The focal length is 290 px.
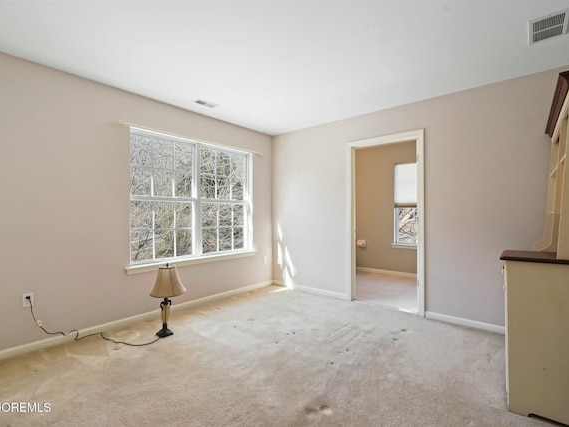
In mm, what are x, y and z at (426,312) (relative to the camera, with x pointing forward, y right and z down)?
(3476, 1631, 1146)

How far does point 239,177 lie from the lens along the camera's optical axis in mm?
4576

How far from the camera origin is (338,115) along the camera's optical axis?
13.3ft

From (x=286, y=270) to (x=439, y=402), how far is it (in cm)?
307

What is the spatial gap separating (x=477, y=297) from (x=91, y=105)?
4.44 meters

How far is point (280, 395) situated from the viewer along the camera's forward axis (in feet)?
6.37

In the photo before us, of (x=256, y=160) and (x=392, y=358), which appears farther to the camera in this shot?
(x=256, y=160)

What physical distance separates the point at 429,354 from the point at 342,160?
8.49 feet

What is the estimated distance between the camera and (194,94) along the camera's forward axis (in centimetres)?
325

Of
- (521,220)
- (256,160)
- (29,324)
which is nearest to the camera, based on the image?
(29,324)

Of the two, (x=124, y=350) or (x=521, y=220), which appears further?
(x=521, y=220)

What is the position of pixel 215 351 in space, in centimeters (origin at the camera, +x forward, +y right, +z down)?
(254, -61, 121)

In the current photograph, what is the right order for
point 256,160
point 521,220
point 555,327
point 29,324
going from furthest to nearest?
1. point 256,160
2. point 521,220
3. point 29,324
4. point 555,327

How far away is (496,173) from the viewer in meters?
3.09

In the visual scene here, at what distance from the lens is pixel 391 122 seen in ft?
12.4

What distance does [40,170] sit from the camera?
2.54 m

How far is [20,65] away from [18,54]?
9 cm

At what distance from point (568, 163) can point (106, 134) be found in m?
3.72

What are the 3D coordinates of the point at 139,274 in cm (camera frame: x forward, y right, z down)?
(323, -164, 69)

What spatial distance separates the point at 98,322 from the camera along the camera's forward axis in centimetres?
288

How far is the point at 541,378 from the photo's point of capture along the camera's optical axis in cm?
180

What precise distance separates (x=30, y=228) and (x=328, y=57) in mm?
3001

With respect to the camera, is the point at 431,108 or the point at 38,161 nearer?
the point at 38,161
